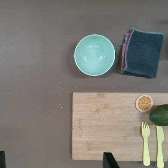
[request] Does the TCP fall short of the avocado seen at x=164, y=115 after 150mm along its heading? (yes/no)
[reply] Yes
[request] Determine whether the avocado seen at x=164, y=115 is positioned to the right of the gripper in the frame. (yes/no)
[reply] Yes
